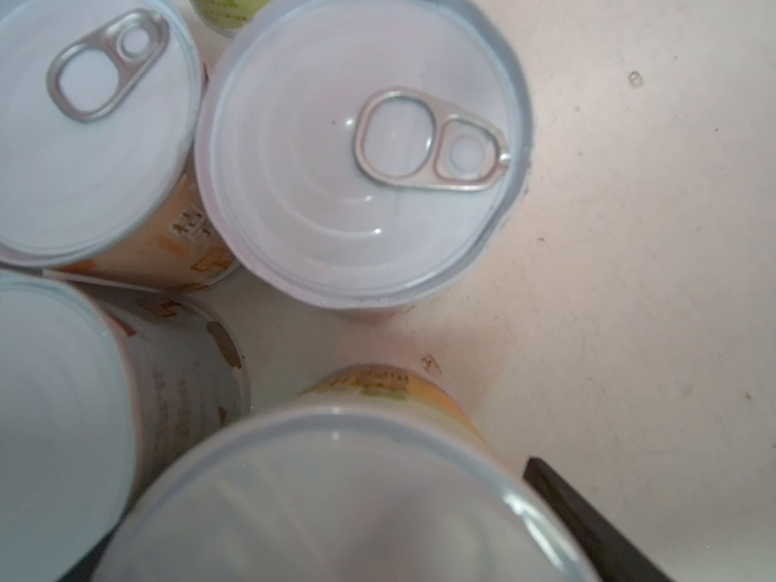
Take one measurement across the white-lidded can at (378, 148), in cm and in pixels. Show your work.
Real size ≈ 7.3 cm
Edges: (231, 44), (495, 232)
Size in pixels = sqrt((495 - 231)^2 + (232 - 44)^2) = 324 px
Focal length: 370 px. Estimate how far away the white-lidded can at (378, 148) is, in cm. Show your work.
Distance = focal length * real size / size in pixels = 370 * 7.3 / 324 = 8.3 cm
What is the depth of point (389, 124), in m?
0.084
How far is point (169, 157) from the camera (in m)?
0.089
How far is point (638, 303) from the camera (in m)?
0.127
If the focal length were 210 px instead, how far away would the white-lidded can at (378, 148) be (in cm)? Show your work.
Distance = focal length * real size / size in pixels = 210 * 7.3 / 324 = 4.7 cm
